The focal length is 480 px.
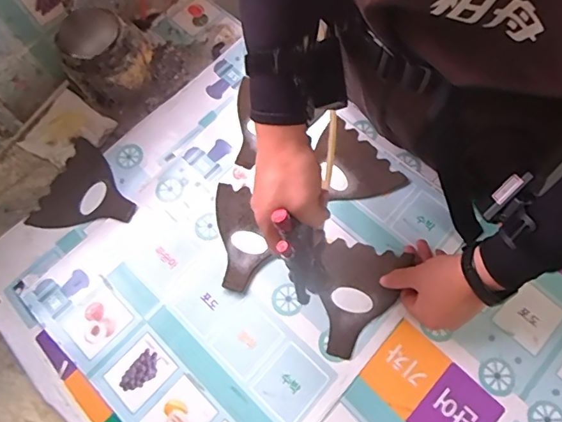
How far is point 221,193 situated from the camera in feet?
2.167

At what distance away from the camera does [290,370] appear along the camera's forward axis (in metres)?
0.567

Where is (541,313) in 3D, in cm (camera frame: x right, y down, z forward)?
(30.6, 12.0, 55.3)

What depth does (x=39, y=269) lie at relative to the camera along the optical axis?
2.120 ft

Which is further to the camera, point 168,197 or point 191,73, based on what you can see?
point 191,73

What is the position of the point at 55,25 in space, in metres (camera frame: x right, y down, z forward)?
(-0.316, -0.262, 0.676)

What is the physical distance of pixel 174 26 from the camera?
768mm

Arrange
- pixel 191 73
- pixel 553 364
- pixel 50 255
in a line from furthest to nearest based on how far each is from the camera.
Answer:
pixel 191 73
pixel 50 255
pixel 553 364

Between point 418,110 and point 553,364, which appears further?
point 553,364

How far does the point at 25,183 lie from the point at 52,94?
0.468 ft

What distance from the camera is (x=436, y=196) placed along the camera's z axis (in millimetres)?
621

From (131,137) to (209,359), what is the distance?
334 millimetres

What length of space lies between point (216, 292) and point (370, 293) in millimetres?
190

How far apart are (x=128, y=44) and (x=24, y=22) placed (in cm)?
13.6

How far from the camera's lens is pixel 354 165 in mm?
646

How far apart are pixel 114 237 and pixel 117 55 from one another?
0.242 meters

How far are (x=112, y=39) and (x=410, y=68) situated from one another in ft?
1.481

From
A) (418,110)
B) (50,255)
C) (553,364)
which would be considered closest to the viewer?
(418,110)

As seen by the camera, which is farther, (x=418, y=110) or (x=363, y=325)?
(x=363, y=325)

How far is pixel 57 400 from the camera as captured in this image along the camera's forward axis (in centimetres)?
58.4

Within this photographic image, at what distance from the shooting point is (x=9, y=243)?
669 millimetres

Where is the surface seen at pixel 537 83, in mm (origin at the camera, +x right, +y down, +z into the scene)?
(174, -87, 306)

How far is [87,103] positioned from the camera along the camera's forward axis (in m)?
0.710
